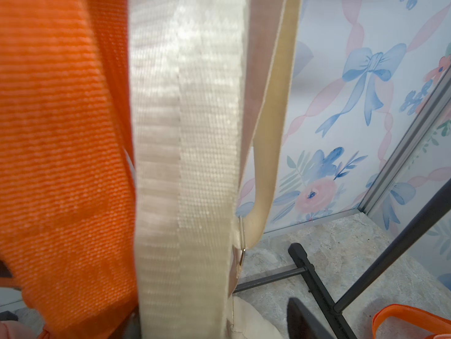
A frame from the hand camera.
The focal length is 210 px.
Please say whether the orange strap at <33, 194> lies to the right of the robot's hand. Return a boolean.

false

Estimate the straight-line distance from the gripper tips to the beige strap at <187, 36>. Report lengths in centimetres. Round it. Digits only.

10

